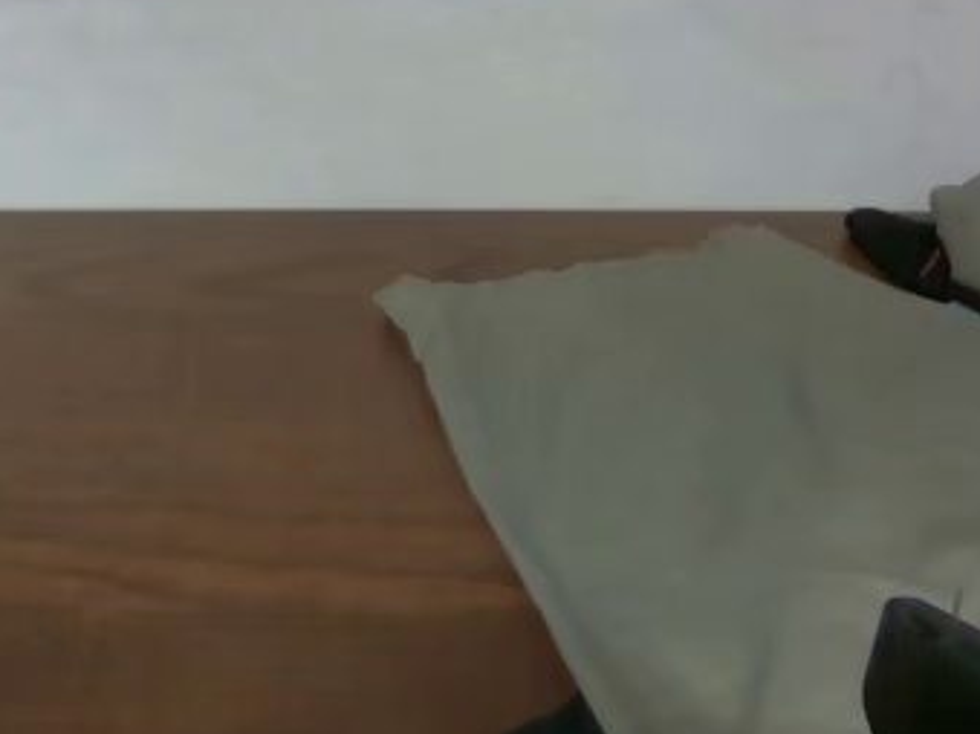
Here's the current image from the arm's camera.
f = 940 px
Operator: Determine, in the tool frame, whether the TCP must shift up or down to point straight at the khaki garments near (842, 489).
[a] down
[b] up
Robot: [a] down
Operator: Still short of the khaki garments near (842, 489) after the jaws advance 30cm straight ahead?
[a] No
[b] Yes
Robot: [a] No
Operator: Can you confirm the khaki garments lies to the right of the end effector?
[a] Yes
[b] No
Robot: [a] Yes
